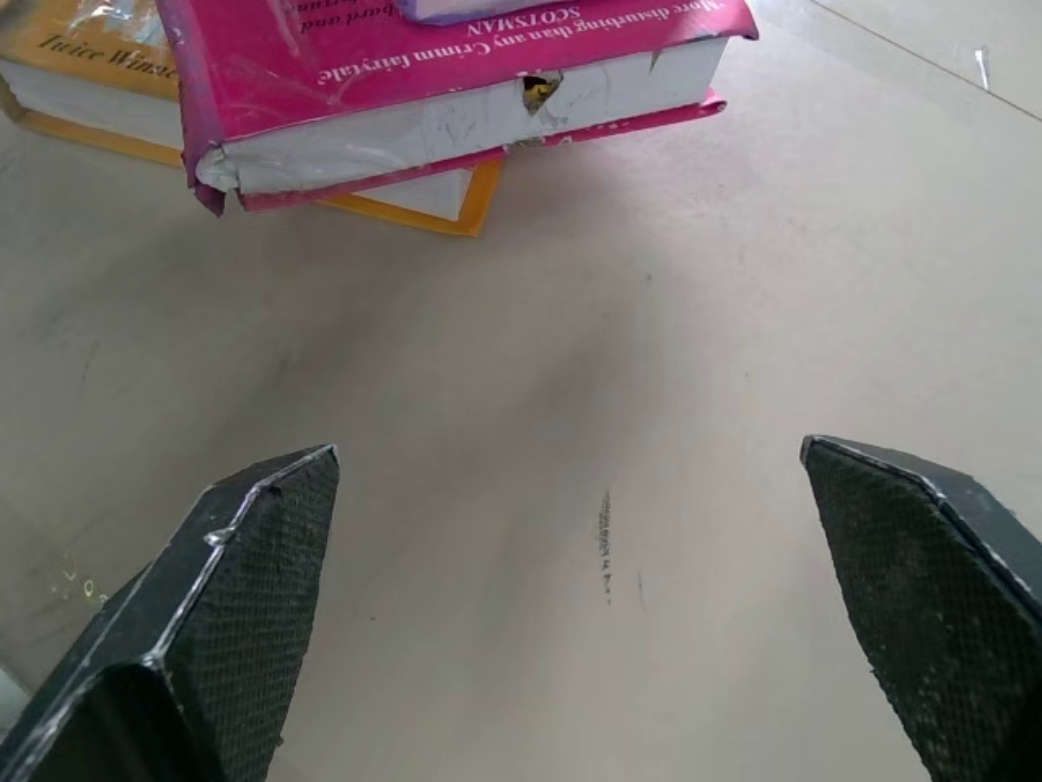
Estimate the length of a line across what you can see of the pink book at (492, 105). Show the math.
Real size: about 15.0 cm
Edges: (183, 105), (694, 105)
Apparent size = 694 - 183 = 511 px
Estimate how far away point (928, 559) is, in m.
0.070
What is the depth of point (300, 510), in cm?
8.5
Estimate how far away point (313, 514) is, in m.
0.090
